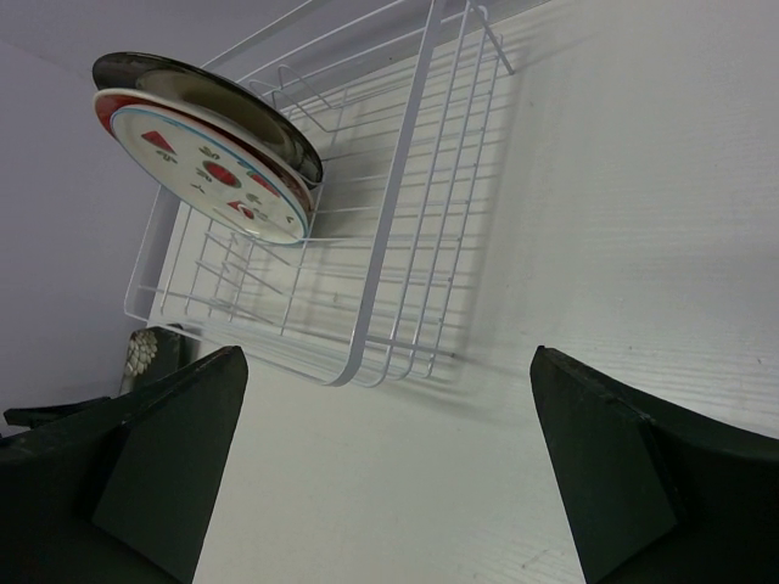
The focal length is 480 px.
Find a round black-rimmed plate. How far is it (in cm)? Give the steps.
Pixel: (166, 78)
Endpoints: (103, 56), (316, 153)
Apparent span = √((316 − 103)² + (153 − 56)²) = 234 px
Physical span ≈ 18.8 cm
Distance = focal length × physical span / apparent span = 480 × 18.8 / 234 = 38.6 cm
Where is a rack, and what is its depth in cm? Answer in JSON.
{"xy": [298, 307], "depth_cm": 50.4}
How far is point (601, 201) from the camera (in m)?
0.303
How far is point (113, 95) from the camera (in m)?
0.389
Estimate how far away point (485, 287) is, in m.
0.351
